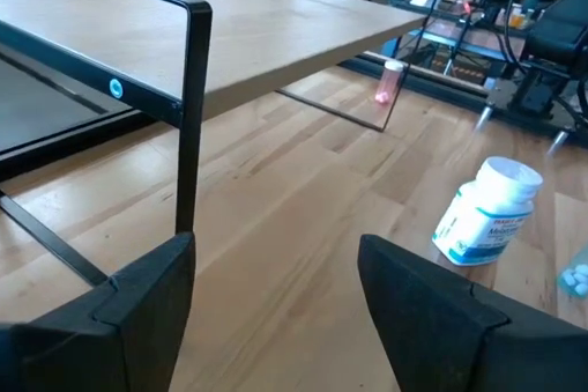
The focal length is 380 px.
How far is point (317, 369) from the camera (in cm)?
21.4
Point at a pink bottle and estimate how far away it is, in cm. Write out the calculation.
Location: (388, 86)
Opposite edges: (383, 103), (396, 61)
Size in the image = sqrt((396 - 383)**2 + (103 - 61)**2) = 44 px
Real size ~ 6.8 cm
Distance from the camera = focal length * real size / size in the image = 380 * 6.8 / 44 = 58.7 cm
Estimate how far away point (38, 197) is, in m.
0.30
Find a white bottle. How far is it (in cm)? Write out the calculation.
Location: (491, 208)
Opposite edges: (452, 260), (522, 163)
Size in the image = sqrt((522 - 452)**2 + (260 - 163)**2) = 120 px
Real size ~ 8.9 cm
Distance from the camera = focal length * real size / size in the image = 380 * 8.9 / 120 = 28.2 cm
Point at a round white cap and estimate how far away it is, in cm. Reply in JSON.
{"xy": [393, 64], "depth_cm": 58.4}
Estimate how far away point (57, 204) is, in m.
0.29
